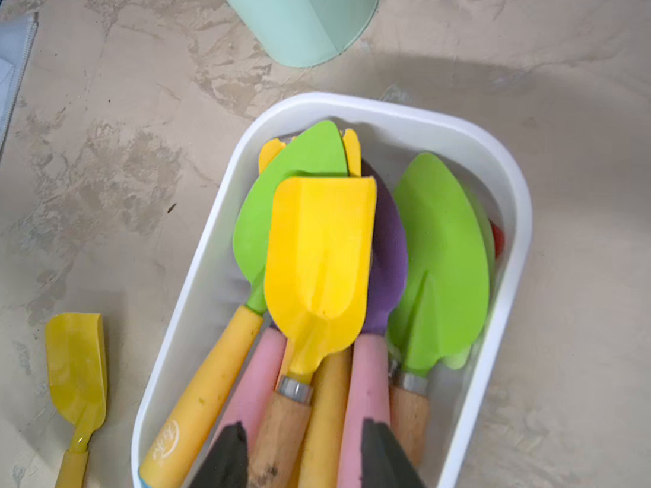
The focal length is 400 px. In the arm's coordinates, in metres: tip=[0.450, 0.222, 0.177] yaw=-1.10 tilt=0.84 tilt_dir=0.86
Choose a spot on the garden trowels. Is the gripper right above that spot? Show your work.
Garden trowels: at (321, 264)
Spot straight below the gripper: (392, 402)
Offset right in the picture ≈ -0.034 m
Offset up in the picture ≈ 0.064 m
Picture right, in the arm's axes = (cos(yaw), sin(yaw)) = (cos(-1.10), sin(-1.10)) = (0.454, -0.891)
Picture up, in the arm's axes = (-sin(yaw), cos(yaw)) = (0.891, 0.454)
Move = offset right * picture right + offset up * picture up = -0.034 * (0.454, -0.891) + 0.064 * (0.891, 0.454) = (0.042, 0.059) m
Target = tip + move = (0.450, 0.222) + (0.042, 0.059) = (0.492, 0.281) m
Distance to move = sqrt(0.042^2 + 0.059^2) = 0.072 m
Lined up (within 0.02 m)? 0.072 >= 0.02, so no
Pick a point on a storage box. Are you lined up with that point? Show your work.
Storage box: at (523, 214)
Spot straight below the gripper: (392, 402)
Offset right in the picture ≈ 0.065 m
Offset up in the picture ≈ 0.076 m
Picture right, in the arm's axes = (cos(yaw), sin(yaw)) = (cos(-1.10), sin(-1.10)) = (0.454, -0.891)
Picture up, in the arm's axes = (-sin(yaw), cos(yaw)) = (0.891, 0.454)
Move = offset right * picture right + offset up * picture up = 0.065 * (0.454, -0.891) + 0.076 * (0.891, 0.454) = (0.097, -0.023) m
Target = tip + move = (0.450, 0.222) + (0.097, -0.023) = (0.547, 0.199) m
Distance to move = sqrt(0.097^2 + (-0.023)^2) = 0.100 m
Lined up (within 0.02 m)? 0.100 >= 0.02, so no
